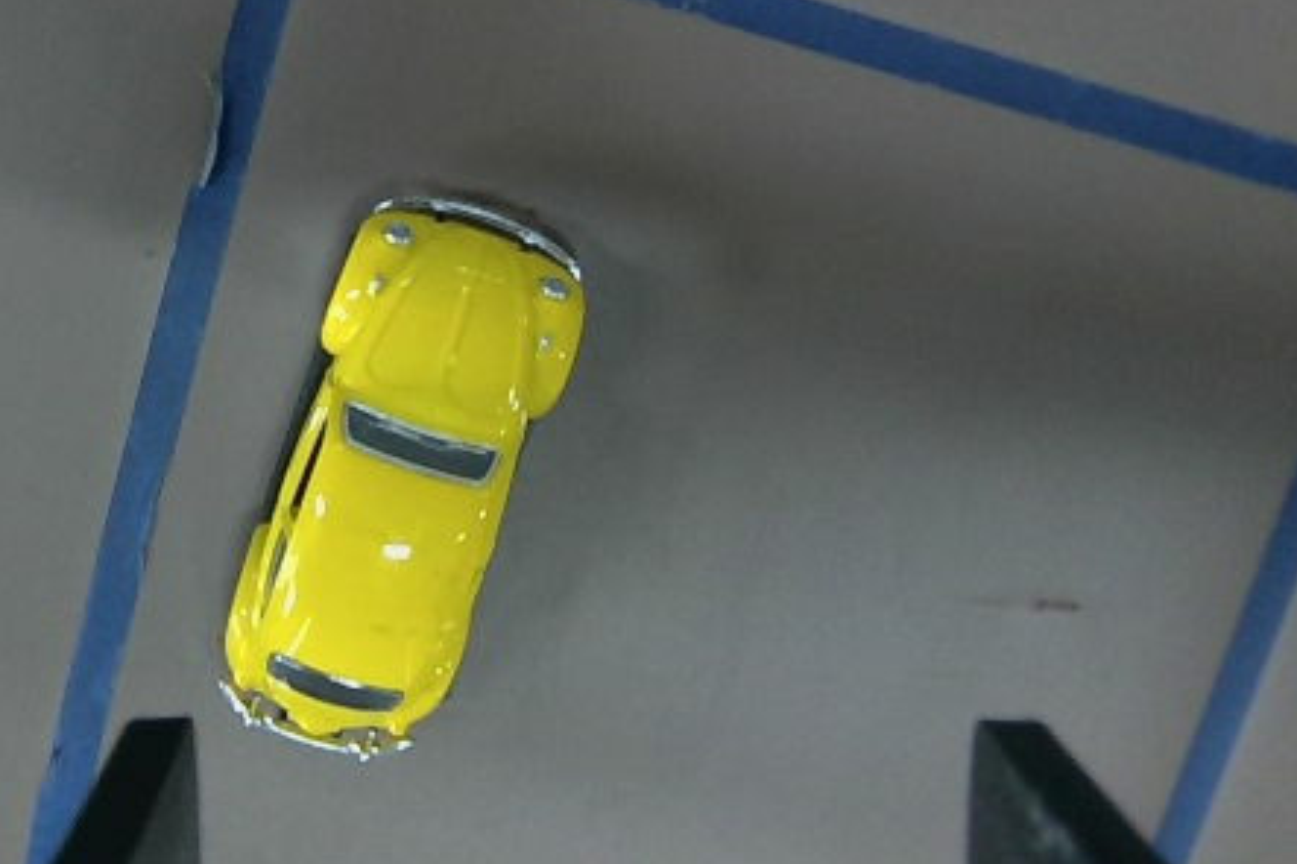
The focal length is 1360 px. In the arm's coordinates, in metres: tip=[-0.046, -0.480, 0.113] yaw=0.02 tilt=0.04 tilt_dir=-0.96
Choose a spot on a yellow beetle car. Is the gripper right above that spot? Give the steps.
Yellow beetle car: pixel (452, 323)
Where the gripper would land: (521, 462)
Offset right in the picture ≈ -0.014 m
Offset up in the picture ≈ 0.034 m
Picture right, in the arm's axes = (cos(yaw), sin(yaw)) = (cos(0.02), sin(0.02)) = (1.000, 0.020)
Picture up, in the arm's axes = (-sin(yaw), cos(yaw)) = (-0.020, 1.000)
Move = offset right × picture right + offset up × picture up = -0.014 × (1.000, 0.020) + 0.034 × (-0.020, 1.000) = (-0.015, 0.034) m
Goal = tip + move = (-0.046, -0.480) + (-0.015, 0.034) = (-0.061, -0.446) m
Distance to move = √((-0.015)² + 0.034²) = 0.037 m
Lined up (within 0.02 m)? 0.037 ≥ 0.02, so no
